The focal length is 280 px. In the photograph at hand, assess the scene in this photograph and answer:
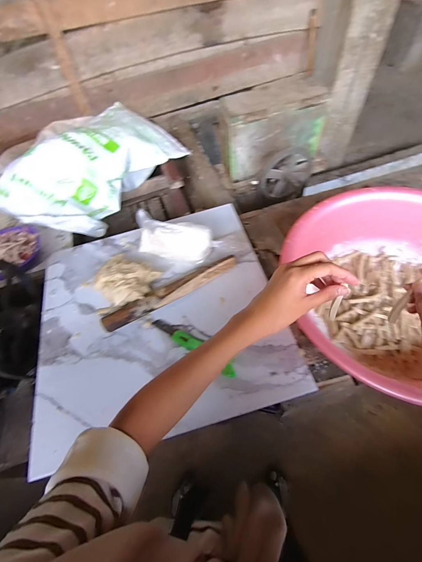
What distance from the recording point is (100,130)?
1044 millimetres

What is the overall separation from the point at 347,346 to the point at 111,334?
0.458m

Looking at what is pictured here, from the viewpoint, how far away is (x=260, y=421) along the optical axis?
1227 millimetres

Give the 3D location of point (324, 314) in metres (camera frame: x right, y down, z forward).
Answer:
(0.220, 0.064, 0.541)

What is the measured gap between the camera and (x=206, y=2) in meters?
1.229

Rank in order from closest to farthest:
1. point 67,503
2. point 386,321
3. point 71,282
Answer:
point 67,503, point 386,321, point 71,282

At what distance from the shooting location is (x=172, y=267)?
653 mm

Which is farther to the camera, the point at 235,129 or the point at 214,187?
the point at 214,187

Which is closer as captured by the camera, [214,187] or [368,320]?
[368,320]

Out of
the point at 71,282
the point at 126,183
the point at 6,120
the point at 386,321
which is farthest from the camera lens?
the point at 6,120

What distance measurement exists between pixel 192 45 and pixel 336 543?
7.151 feet

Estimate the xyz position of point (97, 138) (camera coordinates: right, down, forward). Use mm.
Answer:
(-422, -529, 1039)

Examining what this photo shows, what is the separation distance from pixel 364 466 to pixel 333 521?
9.19 inches

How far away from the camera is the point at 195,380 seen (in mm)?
322

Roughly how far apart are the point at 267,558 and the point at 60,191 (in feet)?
3.785

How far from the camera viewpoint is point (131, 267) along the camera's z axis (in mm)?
599

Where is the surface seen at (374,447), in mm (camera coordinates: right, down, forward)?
(661, 674, 1127)

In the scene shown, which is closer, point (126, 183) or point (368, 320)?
point (368, 320)

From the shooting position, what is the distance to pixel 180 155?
116.3 centimetres

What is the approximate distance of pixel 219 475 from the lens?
1.191 m

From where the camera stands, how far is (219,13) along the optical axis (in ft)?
4.207

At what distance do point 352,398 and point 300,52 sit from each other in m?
1.773

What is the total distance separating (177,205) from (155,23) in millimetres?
782
